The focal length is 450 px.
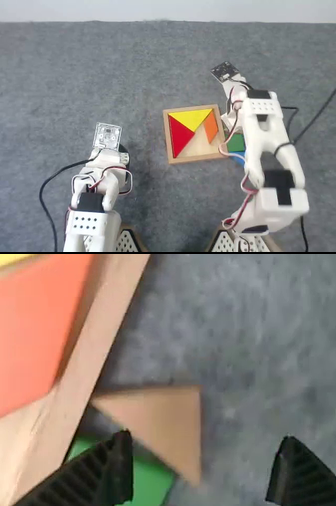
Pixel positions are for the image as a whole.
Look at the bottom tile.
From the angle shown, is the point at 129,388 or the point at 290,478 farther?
the point at 129,388

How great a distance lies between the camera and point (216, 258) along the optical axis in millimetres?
141

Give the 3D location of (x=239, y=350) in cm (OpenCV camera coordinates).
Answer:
(2.4, -1.0, 15.0)

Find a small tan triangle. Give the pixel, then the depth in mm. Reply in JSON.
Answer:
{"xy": [157, 422], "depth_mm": 149}

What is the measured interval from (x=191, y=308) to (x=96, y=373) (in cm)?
3.7

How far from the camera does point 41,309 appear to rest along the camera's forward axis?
13.3 cm

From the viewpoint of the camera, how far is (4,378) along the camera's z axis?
138 millimetres

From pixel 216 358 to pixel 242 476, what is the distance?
0.045 metres

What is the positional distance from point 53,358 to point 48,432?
2.5 cm

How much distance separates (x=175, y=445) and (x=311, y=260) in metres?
0.074

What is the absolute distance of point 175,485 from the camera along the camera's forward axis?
16.2 centimetres

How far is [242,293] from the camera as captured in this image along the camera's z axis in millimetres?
145

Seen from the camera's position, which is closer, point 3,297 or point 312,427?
point 3,297

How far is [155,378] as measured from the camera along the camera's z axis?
0.492ft

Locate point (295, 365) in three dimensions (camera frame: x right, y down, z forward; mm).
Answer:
(43, -5, 154)

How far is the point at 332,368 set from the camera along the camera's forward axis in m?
0.156

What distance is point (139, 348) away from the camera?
0.480 feet
